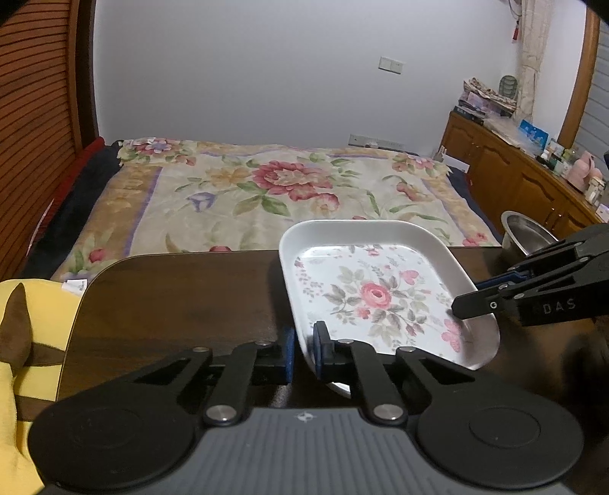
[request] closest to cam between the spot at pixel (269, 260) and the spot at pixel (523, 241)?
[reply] spot at pixel (269, 260)
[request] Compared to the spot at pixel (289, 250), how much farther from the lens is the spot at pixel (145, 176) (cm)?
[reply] 52.4
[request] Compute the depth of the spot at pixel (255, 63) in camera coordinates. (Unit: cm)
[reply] 137.4
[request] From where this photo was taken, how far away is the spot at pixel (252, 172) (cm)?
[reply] 89.2
